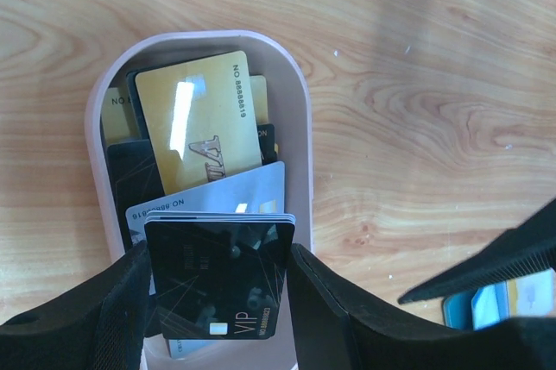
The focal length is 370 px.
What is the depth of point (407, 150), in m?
0.279
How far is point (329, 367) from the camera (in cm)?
7.9
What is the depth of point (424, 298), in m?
0.150
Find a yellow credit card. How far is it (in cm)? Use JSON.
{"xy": [195, 94], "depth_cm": 16.8}
